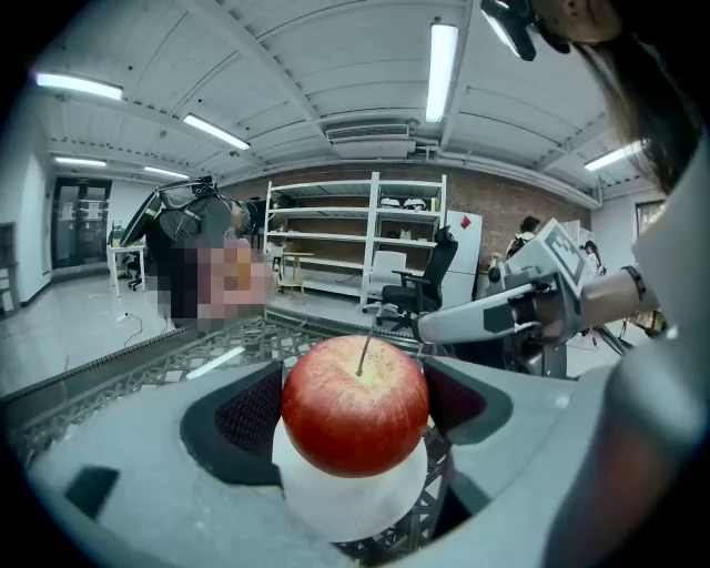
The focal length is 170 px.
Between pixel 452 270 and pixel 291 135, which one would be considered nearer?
pixel 452 270

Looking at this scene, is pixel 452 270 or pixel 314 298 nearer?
pixel 452 270

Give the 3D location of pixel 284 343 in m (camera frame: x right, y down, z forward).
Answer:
(-0.131, 0.118, 0.287)

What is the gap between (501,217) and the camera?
2420mm

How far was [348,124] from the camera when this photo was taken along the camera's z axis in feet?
6.991

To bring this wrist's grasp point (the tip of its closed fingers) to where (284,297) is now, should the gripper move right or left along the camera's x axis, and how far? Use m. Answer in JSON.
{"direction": "left", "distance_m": 1.143}

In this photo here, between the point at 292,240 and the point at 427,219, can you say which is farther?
the point at 292,240

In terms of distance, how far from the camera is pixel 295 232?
9.575ft

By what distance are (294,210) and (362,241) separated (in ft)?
4.382

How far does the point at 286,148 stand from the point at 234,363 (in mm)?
4279

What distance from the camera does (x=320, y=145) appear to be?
291.6 cm

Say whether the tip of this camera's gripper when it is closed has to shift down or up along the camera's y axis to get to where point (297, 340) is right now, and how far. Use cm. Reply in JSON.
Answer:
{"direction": "down", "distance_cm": 6.3}

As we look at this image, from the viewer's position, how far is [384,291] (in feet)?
5.880

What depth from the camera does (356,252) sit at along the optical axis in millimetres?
3148

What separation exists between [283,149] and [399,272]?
367.3cm

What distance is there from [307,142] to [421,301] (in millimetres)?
3621

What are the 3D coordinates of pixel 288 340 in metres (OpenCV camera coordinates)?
(-0.128, 0.116, 0.300)

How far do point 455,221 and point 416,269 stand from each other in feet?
3.427

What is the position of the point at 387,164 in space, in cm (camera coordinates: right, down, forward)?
(61.9, -221.9, 284.1)

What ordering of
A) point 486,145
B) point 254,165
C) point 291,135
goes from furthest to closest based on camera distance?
point 254,165 > point 291,135 > point 486,145

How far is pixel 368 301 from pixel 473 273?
163.0 centimetres

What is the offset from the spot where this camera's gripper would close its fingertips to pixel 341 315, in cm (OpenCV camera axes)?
(-20.2, 42.9, 210.2)

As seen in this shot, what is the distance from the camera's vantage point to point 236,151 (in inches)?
92.15

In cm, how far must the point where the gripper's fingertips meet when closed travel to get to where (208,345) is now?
29.4

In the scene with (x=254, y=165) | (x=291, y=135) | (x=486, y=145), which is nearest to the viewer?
(x=486, y=145)

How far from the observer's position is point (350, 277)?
331.1 cm

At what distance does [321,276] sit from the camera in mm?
3449
